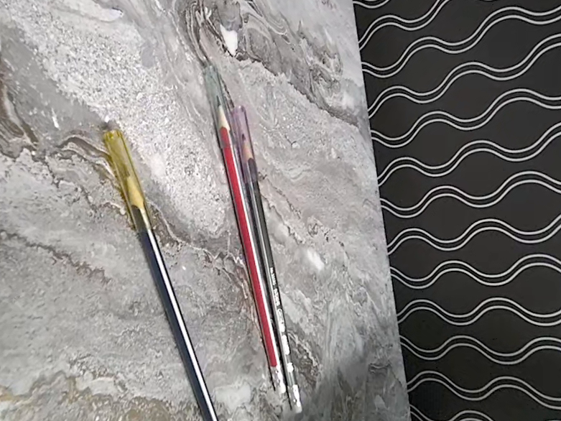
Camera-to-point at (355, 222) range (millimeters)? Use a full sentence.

In this image, the depth of the point at (355, 222) is roughly 503 millimeters.

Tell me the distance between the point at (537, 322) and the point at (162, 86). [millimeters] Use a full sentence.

The distance from the point at (537, 322) to the point at (162, 86) is 478 millimeters.

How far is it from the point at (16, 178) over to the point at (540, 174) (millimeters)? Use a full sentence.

The vector from the point at (16, 178) to the point at (540, 174) has a length of 534 millimeters.

